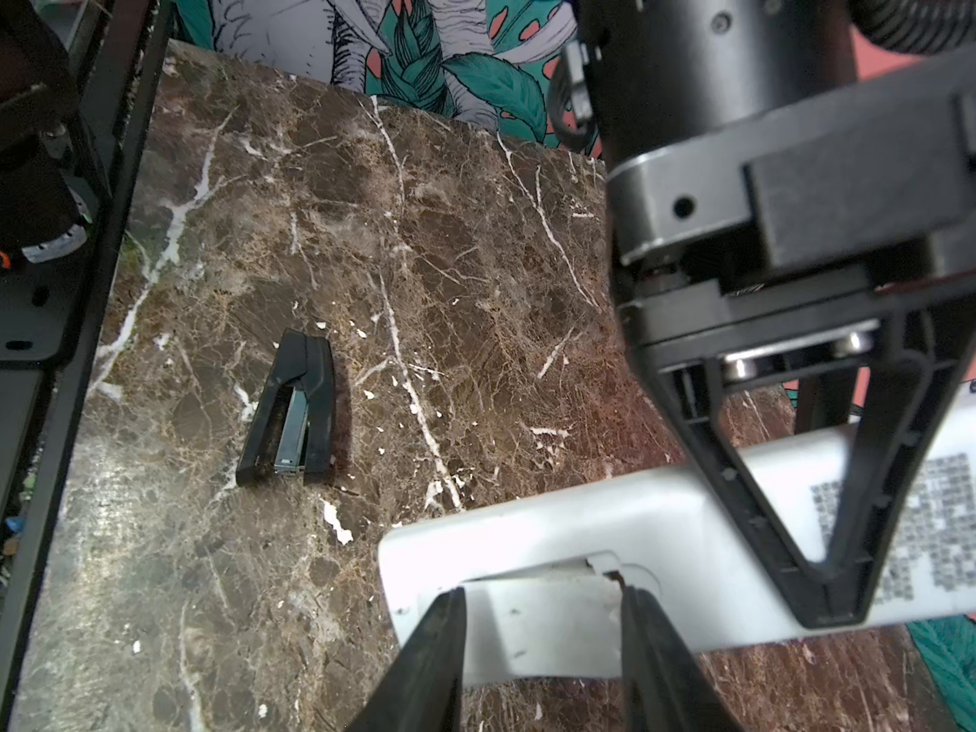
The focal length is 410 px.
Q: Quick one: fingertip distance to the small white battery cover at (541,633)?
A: 3cm away.
